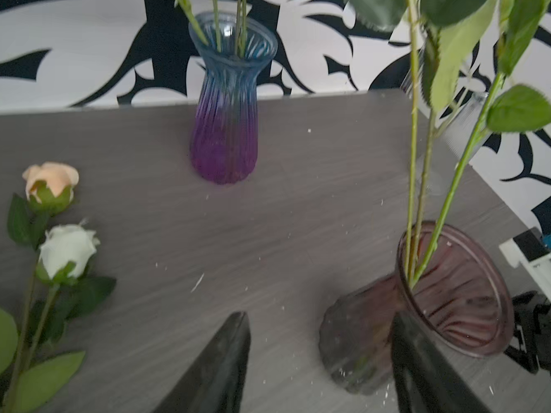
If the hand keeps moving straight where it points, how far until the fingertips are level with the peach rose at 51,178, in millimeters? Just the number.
245
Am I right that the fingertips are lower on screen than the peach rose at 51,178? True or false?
true
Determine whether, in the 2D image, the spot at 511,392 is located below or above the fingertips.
below
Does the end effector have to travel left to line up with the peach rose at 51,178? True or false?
true
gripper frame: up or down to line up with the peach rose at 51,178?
down
